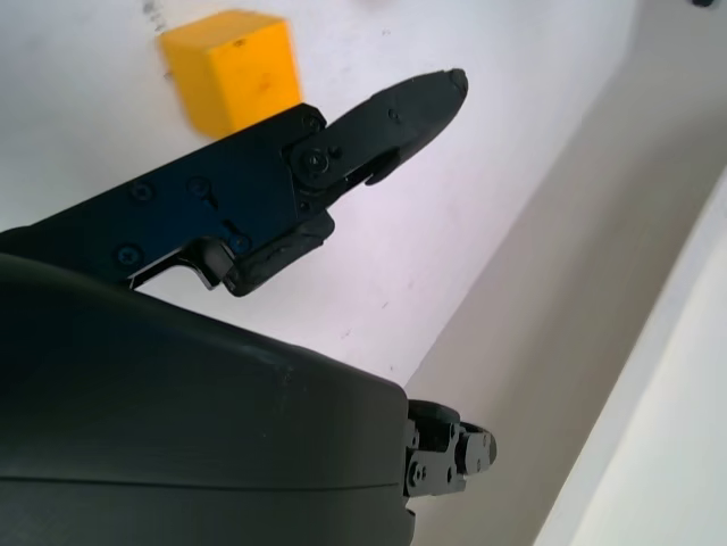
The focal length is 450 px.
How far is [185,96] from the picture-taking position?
9.02 inches

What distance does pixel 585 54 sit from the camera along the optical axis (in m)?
0.650

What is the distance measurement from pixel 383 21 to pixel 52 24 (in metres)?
0.213

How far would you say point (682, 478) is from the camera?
480mm

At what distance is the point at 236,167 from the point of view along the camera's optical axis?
8.1 cm

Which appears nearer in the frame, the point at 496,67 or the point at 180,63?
the point at 180,63

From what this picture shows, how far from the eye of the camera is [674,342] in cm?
54.5

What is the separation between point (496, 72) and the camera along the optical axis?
484mm

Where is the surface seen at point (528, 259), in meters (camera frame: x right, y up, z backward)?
(0.233, 0.022, -0.667)

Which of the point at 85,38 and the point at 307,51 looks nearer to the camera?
the point at 85,38

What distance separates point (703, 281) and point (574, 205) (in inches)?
8.05

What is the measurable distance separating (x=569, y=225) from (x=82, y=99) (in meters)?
0.646

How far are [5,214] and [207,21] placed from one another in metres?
0.133

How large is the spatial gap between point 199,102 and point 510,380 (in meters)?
0.508

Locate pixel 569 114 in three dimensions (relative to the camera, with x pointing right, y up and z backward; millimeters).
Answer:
(310, 252, -700)

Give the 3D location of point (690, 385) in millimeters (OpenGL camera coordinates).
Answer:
(372, -130, -519)

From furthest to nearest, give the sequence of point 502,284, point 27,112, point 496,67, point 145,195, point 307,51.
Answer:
1. point 502,284
2. point 496,67
3. point 307,51
4. point 27,112
5. point 145,195

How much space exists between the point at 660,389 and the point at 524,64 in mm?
419

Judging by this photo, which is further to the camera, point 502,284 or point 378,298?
point 502,284

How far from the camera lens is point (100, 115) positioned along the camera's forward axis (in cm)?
21.3

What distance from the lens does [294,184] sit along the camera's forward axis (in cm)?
8.7

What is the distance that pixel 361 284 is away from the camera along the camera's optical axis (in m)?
0.450

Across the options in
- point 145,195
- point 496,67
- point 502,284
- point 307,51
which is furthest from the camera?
point 502,284
